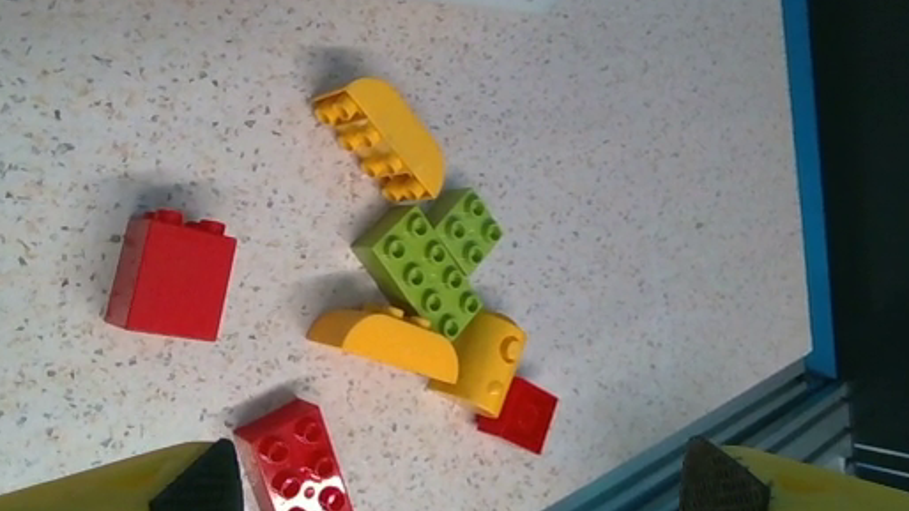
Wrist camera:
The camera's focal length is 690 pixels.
If the red square brick near [170, 271] were knocked directly away from the loose studded bricks, would it slide toward the right or left edge of the picture? -> left
If you ran np.fliplr on the photo, which side would the red square brick near [170, 271] appear on, right or left? -> right
